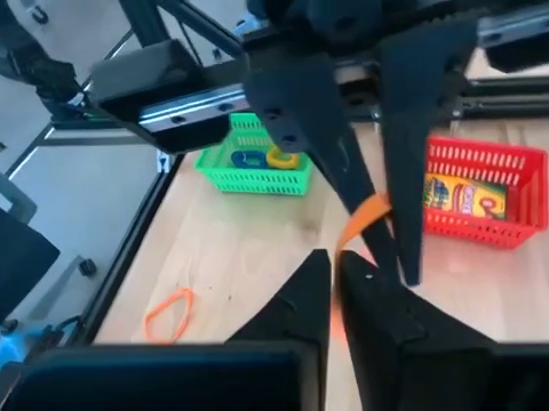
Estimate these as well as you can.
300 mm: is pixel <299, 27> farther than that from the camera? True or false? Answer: false
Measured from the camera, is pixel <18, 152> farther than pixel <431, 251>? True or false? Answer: true
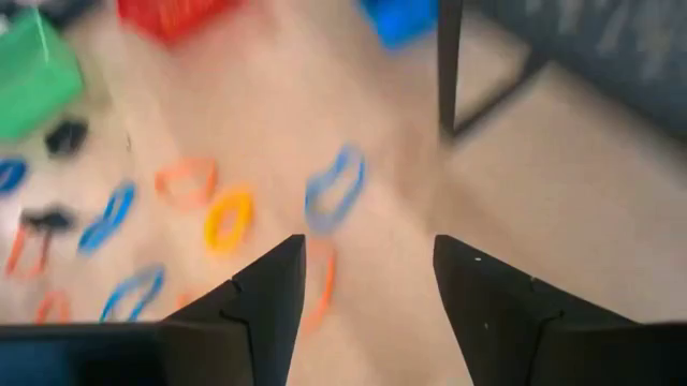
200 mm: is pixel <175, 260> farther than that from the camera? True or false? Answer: true
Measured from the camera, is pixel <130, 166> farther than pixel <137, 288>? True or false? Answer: true
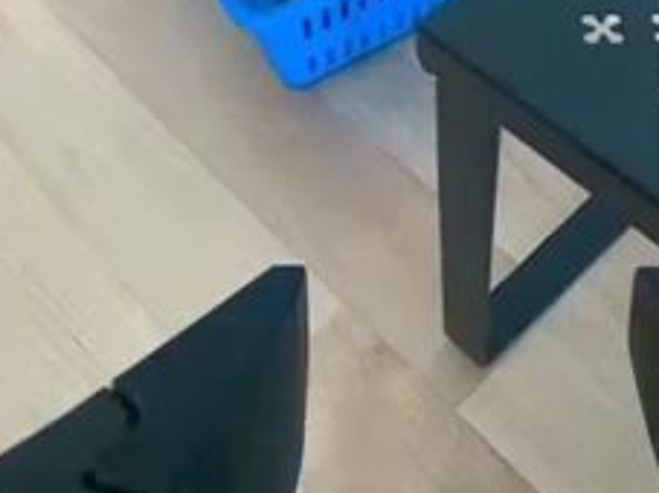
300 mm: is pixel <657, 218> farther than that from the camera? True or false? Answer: false
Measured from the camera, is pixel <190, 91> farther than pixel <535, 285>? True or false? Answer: true
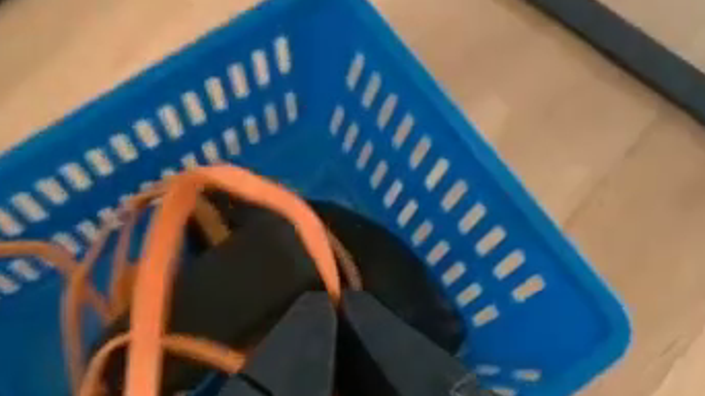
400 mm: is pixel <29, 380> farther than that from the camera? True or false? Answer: false
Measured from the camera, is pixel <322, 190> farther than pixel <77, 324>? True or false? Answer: true
